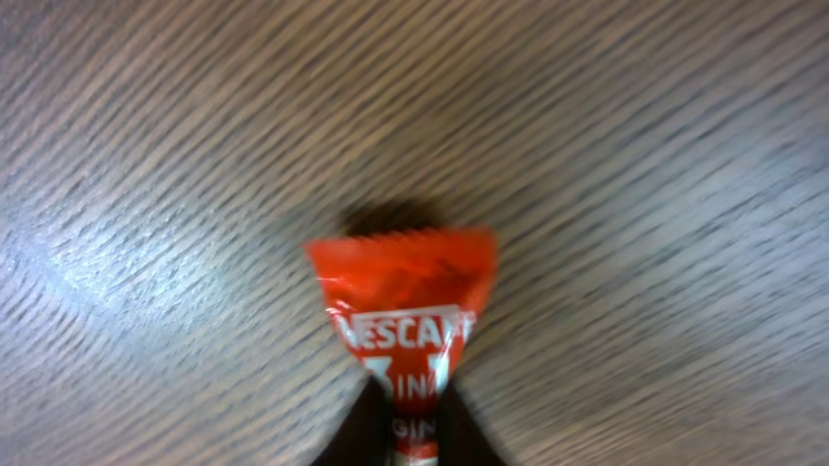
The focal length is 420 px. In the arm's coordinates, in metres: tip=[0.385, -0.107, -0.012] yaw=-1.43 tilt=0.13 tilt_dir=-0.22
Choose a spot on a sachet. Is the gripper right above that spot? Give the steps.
Sachet: pixel (402, 298)
Spot straight below the gripper: (409, 385)
Offset right in the picture ~ -0.002 m
Offset up in the picture ~ 0.028 m
Picture right, in the arm's axes = (cos(yaw), sin(yaw)) = (cos(-1.43), sin(-1.43)) = (0.140, -0.990)
Picture up, in the arm's axes = (-sin(yaw), cos(yaw)) = (0.990, 0.140)
Move = offset right * picture right + offset up * picture up = -0.002 * (0.140, -0.990) + 0.028 * (0.990, 0.140) = (0.027, 0.006) m
Target = tip + move = (0.385, -0.107) + (0.027, 0.006) = (0.412, -0.101) m
Length of the move = sqrt(0.027**2 + 0.006**2) = 0.028 m
Lined up (within 0.02 m)? 0.028 >= 0.02, so no
